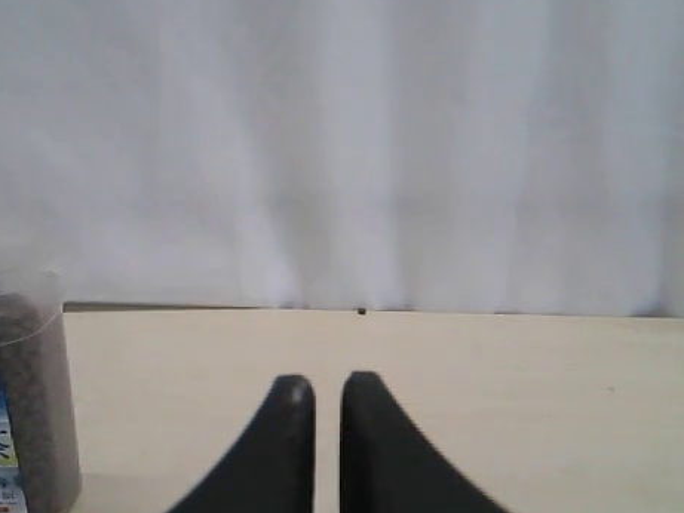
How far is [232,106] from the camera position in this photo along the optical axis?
64.0 cm

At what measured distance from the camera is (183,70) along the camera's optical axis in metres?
0.627

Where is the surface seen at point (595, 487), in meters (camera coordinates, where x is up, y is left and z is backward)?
(-0.149, -0.163, -0.483)

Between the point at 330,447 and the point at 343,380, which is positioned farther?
the point at 343,380

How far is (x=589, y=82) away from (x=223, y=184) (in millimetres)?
329

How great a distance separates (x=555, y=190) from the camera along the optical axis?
2.194 ft

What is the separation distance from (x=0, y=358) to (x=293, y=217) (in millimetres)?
345

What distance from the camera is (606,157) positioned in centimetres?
65.6

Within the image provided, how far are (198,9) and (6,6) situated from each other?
0.530 ft

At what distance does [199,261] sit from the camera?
2.307ft

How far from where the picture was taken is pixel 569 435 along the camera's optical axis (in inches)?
21.08

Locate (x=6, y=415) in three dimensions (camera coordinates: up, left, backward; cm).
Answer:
(-8.6, 18.1, -38.8)

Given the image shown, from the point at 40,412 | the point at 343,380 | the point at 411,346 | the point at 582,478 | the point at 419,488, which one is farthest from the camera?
the point at 411,346

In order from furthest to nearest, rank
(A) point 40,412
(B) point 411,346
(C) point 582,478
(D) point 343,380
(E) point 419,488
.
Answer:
(B) point 411,346 > (D) point 343,380 > (C) point 582,478 > (A) point 40,412 > (E) point 419,488

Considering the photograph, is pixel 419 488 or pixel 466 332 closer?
pixel 419 488

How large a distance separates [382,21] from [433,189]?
0.154 metres

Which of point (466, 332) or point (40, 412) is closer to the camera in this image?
point (40, 412)

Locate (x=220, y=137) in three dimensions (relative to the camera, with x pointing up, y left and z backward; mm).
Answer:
(107, 109, -651)

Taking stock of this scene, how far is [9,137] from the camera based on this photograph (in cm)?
65.2

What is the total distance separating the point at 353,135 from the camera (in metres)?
0.649

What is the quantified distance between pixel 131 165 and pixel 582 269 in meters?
0.431

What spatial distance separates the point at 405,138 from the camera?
2.133 feet

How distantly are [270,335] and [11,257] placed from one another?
11.99 inches
